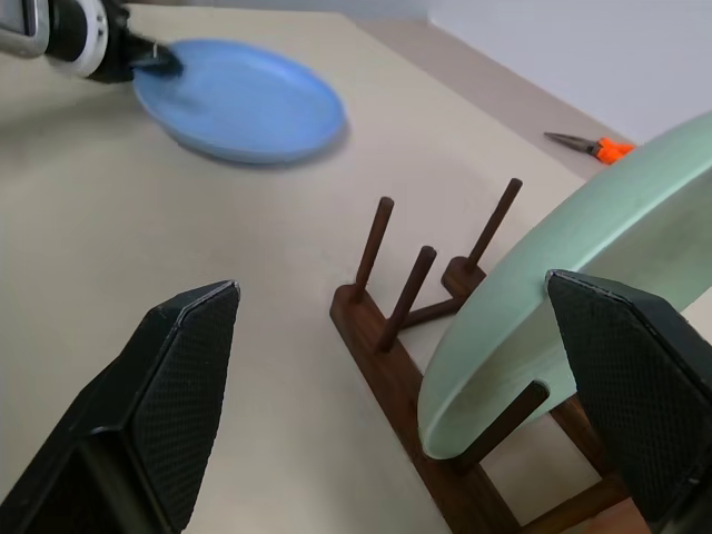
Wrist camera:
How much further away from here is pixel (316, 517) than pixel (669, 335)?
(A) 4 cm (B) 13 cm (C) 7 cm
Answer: (B)
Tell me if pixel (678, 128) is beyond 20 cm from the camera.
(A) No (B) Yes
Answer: (A)
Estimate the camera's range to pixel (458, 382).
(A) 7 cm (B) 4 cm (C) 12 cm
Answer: (C)
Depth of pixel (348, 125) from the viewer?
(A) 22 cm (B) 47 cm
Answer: (B)
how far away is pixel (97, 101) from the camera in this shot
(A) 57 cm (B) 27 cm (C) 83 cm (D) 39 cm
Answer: (D)
